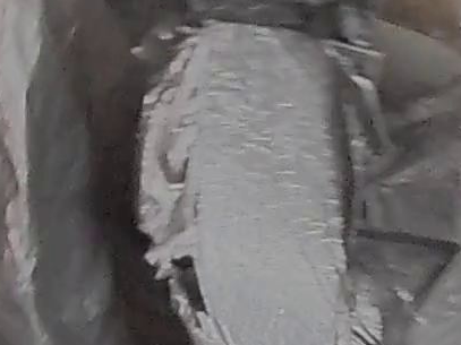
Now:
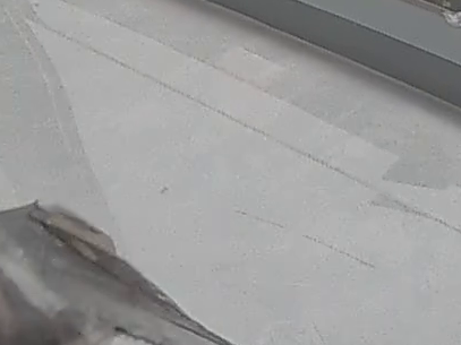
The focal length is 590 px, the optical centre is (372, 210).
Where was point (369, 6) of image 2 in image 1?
out of view
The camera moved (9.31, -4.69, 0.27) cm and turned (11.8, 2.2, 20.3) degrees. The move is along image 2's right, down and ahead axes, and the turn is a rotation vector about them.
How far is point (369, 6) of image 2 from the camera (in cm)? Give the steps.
Match in image 1: out of view, so can't triangulate
Depth: about 54.5 cm
